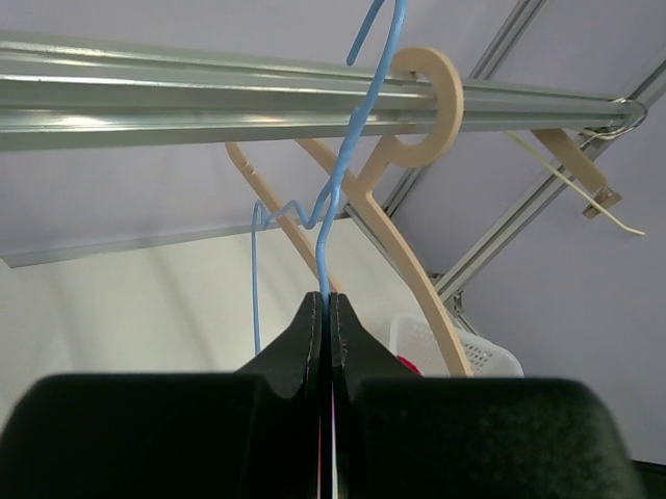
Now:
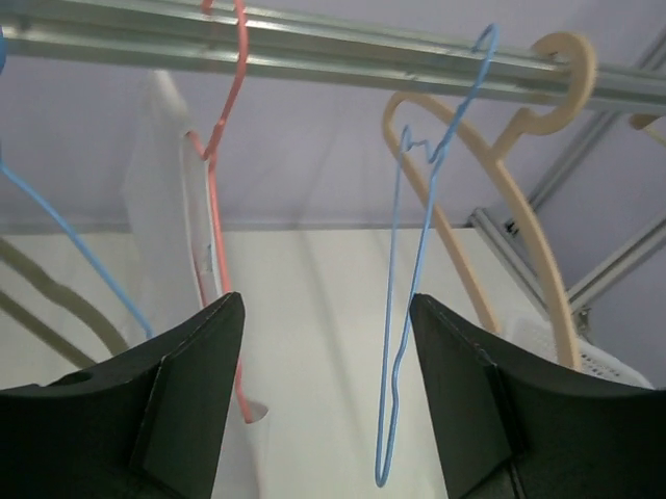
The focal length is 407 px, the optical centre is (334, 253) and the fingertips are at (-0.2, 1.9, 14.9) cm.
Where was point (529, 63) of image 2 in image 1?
[391, 90]
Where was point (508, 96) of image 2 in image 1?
[373, 129]
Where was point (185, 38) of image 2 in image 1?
out of view
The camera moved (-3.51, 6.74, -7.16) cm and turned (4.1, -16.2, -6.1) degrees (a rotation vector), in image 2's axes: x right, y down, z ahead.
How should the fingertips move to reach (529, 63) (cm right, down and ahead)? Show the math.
In image 1: (391, 90)
Lens distortion: small
With the camera's turn undone = (391, 90) rotated by (-4.1, 16.2, 6.1) degrees = (531, 124)
Disparity in y = 124 − 63 = 61 px
Pixels from centre = 124 − 253 = -129 px
Depth = (focal length × move down − pixels from centre × move ahead) / disparity = (407 × 6.74 − (-129) × (-7.16)) / 61 = (2743.18 − 923.64) / 61 = 1819.54 / 61 = 29.8 cm
Right of the camera ≈ 14.4 cm
Down from the camera ≈ -14.1 cm
Offset = (right, down, depth) − fingertips = (14.4, -14.1, 29.8) − (-0.2, 1.9, 14.9) = (14.6, -16.0, 14.9) cm
Between the fingers? no
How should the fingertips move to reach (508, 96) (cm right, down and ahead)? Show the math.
In image 1: (373, 129)
Lens distortion: small
With the camera's turn undone = (373, 129) rotated by (-4.1, 16.2, 6.1) degrees = (506, 164)
Disparity in y = 164 − 96 = 68 px
Pixels from centre = 164 − 253 = -89 px
Depth = (focal length × move down − pixels from centre × move ahead) / disparity = (407 × 6.74 − (-89) × (-7.16)) / 68 = (2743.18 − 637.24) / 68 = 2105.94 / 68 = 31.0 cm
Right of the camera ≈ 13.3 cm
Down from the camera ≈ -12.1 cm
Offset = (right, down, depth) − fingertips = (13.3, -12.1, 31.0) − (-0.2, 1.9, 14.9) = (13.5, -14.0, 16.1) cm
Between the fingers? no
